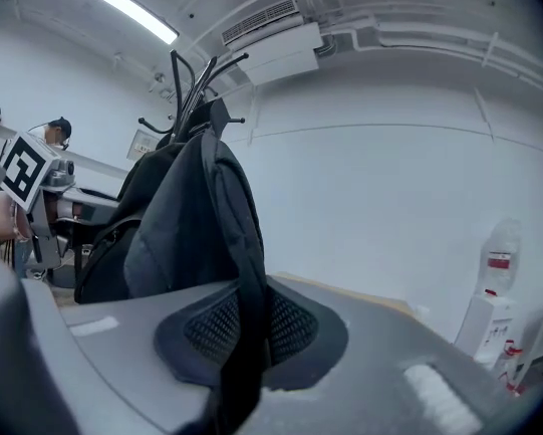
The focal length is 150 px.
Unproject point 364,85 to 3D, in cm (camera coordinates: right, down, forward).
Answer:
(97.7, -127.0, 107.6)

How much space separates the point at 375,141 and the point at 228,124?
187.1 cm

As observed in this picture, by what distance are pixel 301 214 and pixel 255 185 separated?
1.920ft

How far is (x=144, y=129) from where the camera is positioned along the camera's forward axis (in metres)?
1.742

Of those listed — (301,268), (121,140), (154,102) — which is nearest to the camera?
(301,268)

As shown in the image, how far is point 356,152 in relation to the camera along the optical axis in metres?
1.124

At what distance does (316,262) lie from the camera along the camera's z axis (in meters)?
1.202

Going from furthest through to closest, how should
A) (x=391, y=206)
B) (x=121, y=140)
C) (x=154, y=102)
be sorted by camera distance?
(x=154, y=102) > (x=121, y=140) > (x=391, y=206)

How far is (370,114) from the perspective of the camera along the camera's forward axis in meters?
1.063

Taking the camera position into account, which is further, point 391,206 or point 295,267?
point 295,267

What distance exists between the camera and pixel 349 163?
3.766 feet

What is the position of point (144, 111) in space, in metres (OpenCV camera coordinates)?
(-2.091, -1.735, 1.629)

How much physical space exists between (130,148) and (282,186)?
96.96 inches

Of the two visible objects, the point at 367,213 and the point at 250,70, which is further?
the point at 250,70

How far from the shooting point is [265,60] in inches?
43.87

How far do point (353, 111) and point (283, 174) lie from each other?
91.4 cm

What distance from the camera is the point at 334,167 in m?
1.205

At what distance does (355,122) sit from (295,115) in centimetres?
63.2

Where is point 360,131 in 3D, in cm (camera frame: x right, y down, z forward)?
(79.5, -72.6, 110.8)

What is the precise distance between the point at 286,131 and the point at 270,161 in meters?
0.372

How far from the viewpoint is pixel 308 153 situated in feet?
4.337

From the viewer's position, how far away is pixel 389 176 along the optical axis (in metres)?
0.999

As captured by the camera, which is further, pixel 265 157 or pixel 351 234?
pixel 265 157
